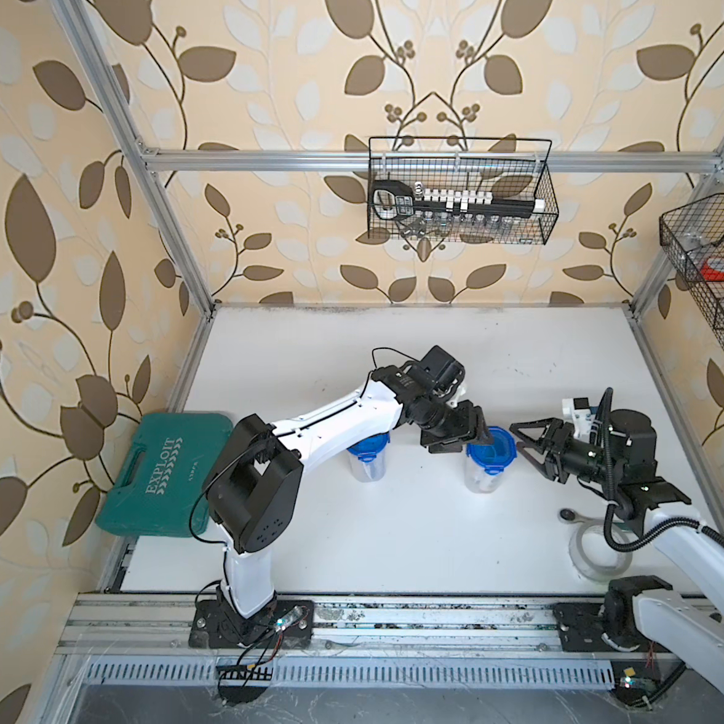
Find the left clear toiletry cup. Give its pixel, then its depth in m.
(366, 471), 0.876 m
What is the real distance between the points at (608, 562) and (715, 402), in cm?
43.9
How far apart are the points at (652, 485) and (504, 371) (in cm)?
49.0
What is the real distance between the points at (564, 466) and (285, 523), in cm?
45.8
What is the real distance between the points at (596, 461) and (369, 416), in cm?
38.7
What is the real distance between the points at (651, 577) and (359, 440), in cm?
50.1
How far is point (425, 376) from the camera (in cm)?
68.6
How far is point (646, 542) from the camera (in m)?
0.561
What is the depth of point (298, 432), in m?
0.507
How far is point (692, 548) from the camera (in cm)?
52.1
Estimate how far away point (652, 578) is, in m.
0.681
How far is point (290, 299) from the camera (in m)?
1.256
